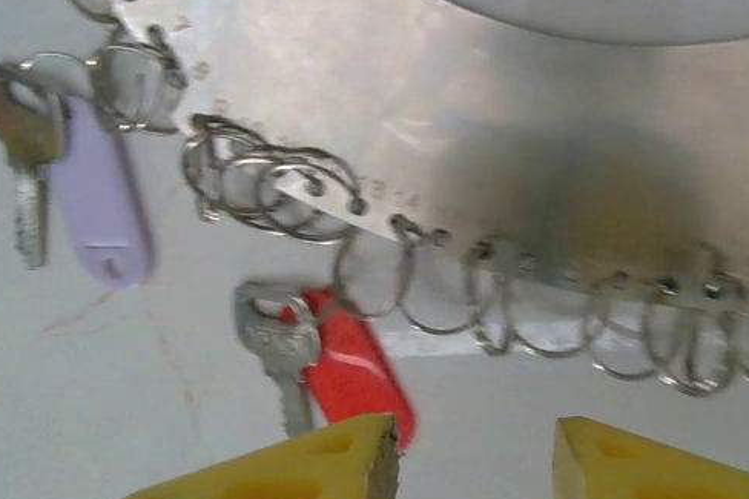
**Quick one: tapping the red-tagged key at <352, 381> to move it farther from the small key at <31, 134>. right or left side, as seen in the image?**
left

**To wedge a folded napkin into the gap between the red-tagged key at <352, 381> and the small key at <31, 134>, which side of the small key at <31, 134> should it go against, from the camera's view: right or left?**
right

